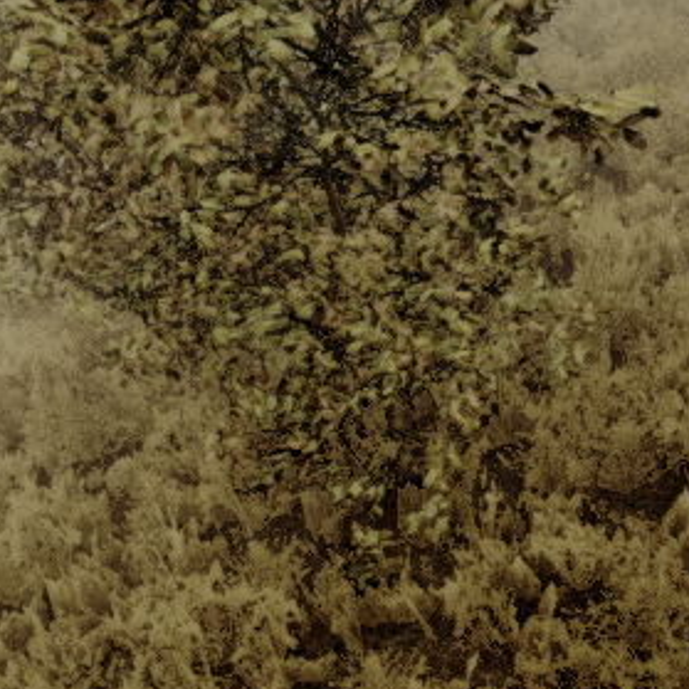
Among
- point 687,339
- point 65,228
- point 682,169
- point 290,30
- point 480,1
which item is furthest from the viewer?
point 682,169

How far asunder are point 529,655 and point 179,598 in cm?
173

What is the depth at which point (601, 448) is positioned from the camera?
13.8ft

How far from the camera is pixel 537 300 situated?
3.61 m

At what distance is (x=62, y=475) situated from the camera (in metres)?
5.26

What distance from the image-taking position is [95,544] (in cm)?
467

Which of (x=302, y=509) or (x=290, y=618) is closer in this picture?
(x=290, y=618)

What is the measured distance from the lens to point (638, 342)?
5422mm

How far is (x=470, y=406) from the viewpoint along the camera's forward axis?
3558mm

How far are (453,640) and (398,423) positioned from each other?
1.17 meters

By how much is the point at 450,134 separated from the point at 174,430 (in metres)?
3.64

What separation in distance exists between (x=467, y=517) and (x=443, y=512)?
14 centimetres

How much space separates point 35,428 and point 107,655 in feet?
6.58

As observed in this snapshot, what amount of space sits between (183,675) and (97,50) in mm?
3132

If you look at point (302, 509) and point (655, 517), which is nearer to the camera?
point (655, 517)

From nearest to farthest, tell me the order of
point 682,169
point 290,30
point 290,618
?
point 290,30, point 290,618, point 682,169

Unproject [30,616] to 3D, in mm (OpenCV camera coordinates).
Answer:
(-1855, 1599, 4455)

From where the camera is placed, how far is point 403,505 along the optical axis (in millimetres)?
4581

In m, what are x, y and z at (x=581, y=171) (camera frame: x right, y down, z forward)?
(2.08, -1.55, 7.38)

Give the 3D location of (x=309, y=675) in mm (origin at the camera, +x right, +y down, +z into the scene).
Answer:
(-194, 1686, 4008)

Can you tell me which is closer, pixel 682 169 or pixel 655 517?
pixel 655 517

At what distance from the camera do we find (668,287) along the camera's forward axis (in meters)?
4.90

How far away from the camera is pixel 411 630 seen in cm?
417
